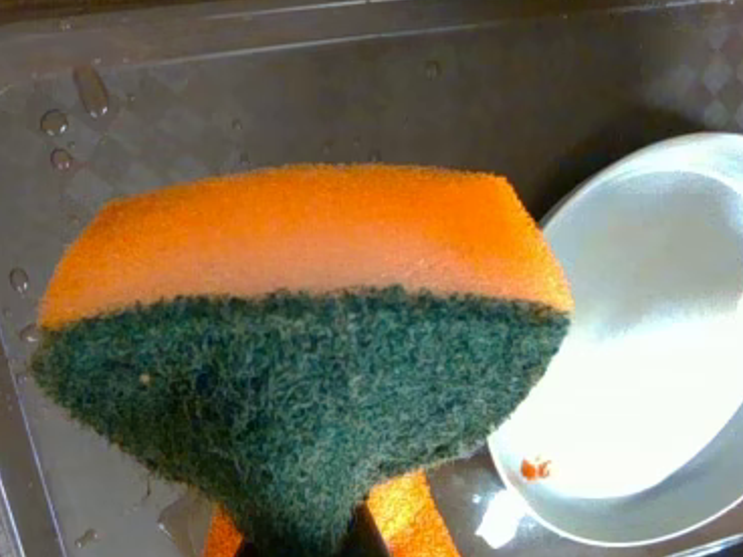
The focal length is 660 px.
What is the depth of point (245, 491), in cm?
7.6
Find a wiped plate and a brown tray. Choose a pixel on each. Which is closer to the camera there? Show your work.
Wiped plate: at (695, 237), depth ≈ 29.4 cm
Brown tray: at (511, 75), depth ≈ 25.3 cm
Depths: 25.3 < 29.4
Closer: brown tray
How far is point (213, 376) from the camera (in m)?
0.069
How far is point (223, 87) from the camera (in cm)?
22.8
